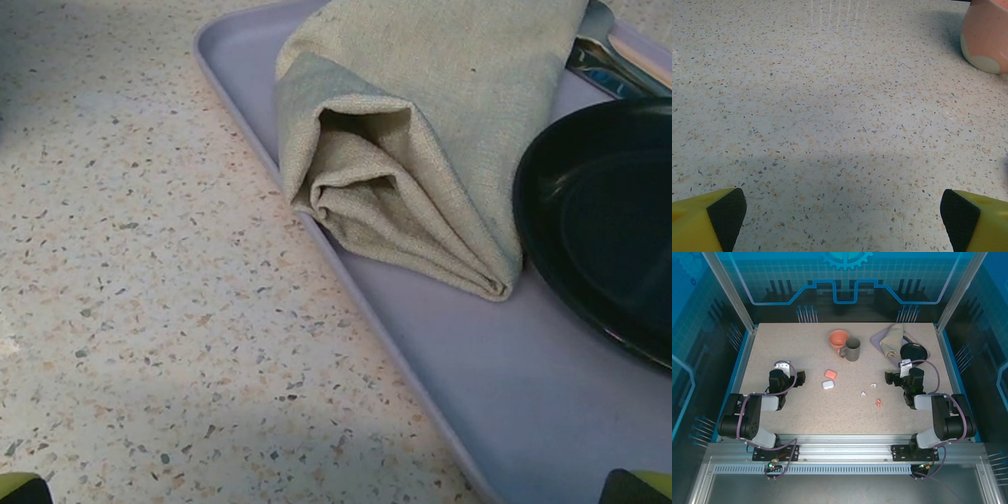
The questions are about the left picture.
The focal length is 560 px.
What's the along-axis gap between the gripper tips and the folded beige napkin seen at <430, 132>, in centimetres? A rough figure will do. Roughly 12 centimetres ahead of the tips.
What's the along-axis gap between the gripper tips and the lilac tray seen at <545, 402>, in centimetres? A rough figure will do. Roughly 8 centimetres ahead of the tips.
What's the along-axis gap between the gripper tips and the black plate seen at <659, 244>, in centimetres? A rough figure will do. Roughly 12 centimetres ahead of the tips.
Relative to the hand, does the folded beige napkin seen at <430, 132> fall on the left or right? I'd say right.
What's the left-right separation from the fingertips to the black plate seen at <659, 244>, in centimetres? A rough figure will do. For the black plate seen at <659, 244>: 12 centimetres to the right.
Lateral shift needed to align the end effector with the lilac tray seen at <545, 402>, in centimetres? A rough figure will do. About 7 centimetres to the right, I think.
